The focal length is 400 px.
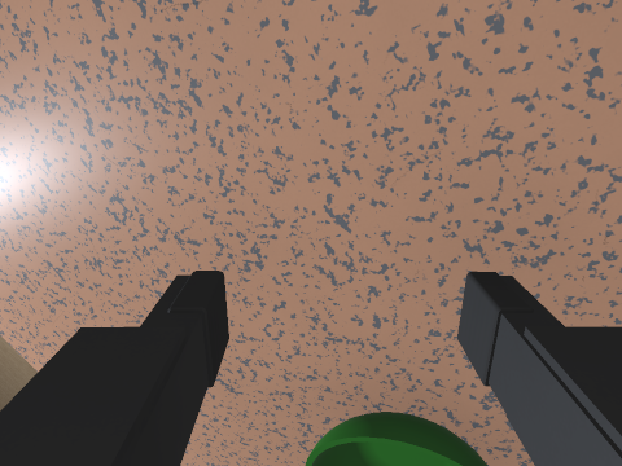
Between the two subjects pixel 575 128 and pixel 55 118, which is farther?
pixel 55 118

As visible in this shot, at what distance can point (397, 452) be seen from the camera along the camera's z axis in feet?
0.662

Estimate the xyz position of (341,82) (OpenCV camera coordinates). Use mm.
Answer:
(9, -47, 124)

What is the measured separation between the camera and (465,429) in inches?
7.21

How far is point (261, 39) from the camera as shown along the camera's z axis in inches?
4.96

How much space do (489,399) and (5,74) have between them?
243 mm

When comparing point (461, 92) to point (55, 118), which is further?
point (55, 118)

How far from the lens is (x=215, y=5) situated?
0.125 meters

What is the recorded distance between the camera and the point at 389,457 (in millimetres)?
206

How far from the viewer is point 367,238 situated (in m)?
0.149

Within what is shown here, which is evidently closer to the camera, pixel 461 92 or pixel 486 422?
pixel 461 92

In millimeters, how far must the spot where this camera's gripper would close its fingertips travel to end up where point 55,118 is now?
145

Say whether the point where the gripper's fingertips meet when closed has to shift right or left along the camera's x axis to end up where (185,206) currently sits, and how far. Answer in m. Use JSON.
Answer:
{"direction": "left", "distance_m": 0.063}

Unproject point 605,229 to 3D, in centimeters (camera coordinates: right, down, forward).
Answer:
(9.0, -0.1, 12.0)

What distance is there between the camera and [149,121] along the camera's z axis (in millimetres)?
155

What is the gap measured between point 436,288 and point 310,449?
0.143 m

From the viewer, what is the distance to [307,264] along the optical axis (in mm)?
165

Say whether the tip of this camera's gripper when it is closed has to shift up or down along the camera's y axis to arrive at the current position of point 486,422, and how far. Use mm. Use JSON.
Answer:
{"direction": "down", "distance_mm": 62}

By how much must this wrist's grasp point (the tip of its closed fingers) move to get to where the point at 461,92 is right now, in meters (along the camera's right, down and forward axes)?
(0.033, -0.063, -0.008)

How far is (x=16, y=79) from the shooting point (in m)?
0.167

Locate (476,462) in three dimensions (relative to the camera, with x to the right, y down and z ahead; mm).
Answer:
(65, 91, 156)

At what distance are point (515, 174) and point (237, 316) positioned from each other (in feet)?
0.449

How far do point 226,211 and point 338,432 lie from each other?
4.19 inches

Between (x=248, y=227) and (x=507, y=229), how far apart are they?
0.097 m
